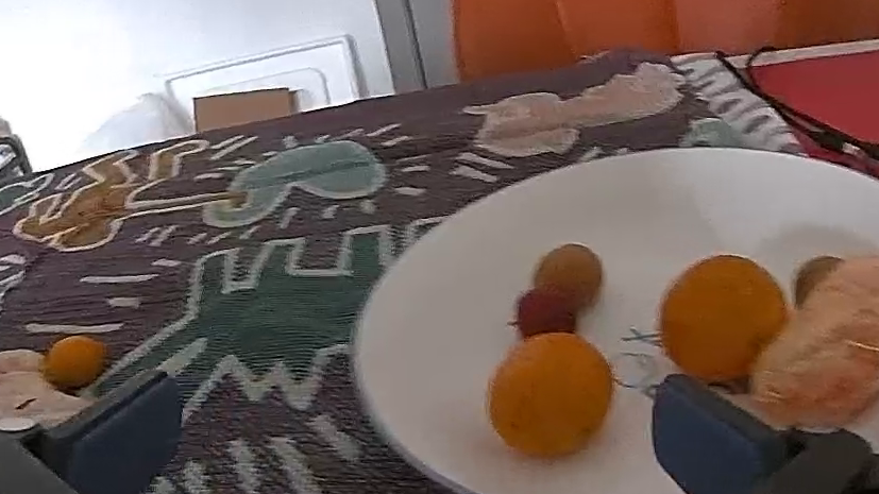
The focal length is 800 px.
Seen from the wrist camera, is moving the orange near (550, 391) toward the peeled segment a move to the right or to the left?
Right.

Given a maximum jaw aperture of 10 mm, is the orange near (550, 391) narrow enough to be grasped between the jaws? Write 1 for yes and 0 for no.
0

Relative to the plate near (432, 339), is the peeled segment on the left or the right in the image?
Right.

